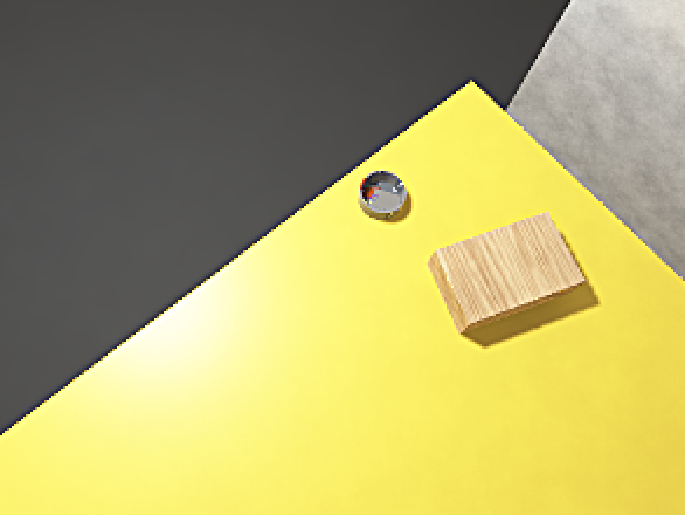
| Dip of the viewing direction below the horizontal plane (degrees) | 70 |
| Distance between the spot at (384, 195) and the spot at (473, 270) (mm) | 194 |
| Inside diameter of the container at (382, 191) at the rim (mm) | 68 |
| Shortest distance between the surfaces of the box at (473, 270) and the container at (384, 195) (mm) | 90 |
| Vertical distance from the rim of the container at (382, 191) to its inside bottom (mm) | 29 |
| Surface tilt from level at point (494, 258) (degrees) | 0 |
